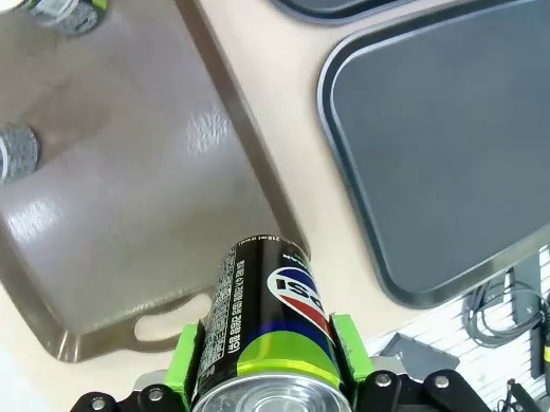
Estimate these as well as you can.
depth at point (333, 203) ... 334 millimetres
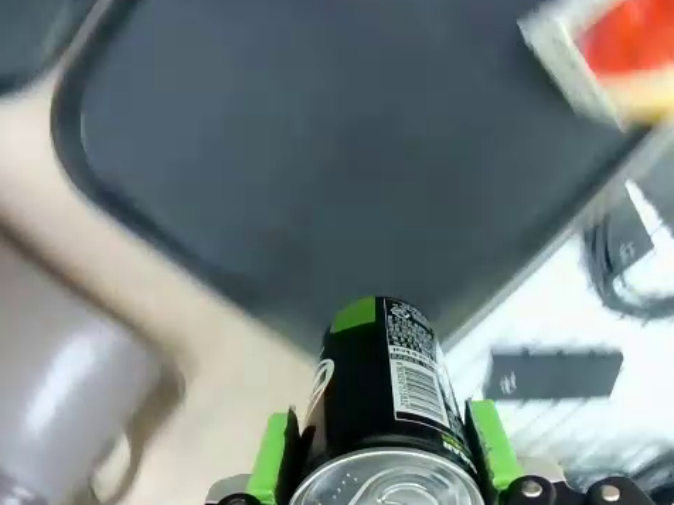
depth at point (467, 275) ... 291 millimetres
